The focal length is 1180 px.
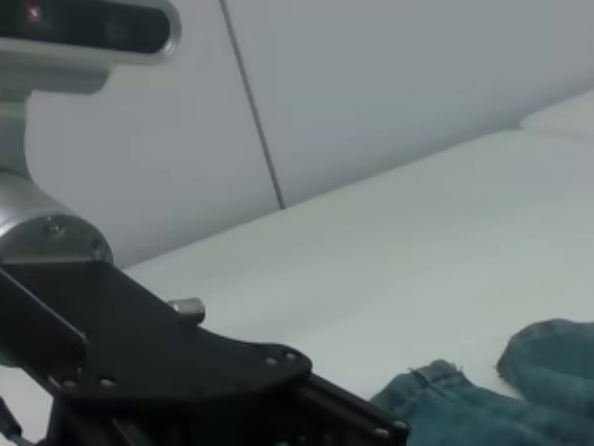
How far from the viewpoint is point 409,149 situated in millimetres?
961

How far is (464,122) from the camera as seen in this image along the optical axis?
97.2 cm

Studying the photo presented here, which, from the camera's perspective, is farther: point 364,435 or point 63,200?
point 63,200

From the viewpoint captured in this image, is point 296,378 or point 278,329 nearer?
point 296,378

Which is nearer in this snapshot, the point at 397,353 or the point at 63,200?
the point at 397,353

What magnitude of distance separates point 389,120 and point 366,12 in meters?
0.087

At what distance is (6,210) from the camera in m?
0.408

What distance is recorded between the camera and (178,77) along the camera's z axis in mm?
888

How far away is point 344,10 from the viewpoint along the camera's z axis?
92.0cm

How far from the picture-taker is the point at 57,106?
2.839ft

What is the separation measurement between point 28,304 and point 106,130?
52.1cm

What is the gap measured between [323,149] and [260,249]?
0.138m

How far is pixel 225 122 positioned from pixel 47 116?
0.133 metres

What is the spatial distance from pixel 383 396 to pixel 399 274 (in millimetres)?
212

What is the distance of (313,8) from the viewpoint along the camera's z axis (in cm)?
91.1

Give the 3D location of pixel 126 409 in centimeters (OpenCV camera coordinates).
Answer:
(-4.6, 5.1, 31.8)

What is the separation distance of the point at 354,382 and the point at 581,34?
20.64 inches

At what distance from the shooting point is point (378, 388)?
555 mm

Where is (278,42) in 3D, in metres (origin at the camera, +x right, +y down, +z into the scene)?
(-0.014, -0.137, 0.908)

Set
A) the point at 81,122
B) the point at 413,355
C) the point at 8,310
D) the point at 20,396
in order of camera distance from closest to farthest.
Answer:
the point at 8,310
the point at 413,355
the point at 20,396
the point at 81,122

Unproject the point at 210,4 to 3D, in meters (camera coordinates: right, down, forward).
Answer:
(-0.064, -0.161, 0.884)

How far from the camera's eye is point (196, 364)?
0.342 metres

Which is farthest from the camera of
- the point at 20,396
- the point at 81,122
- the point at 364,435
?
the point at 81,122
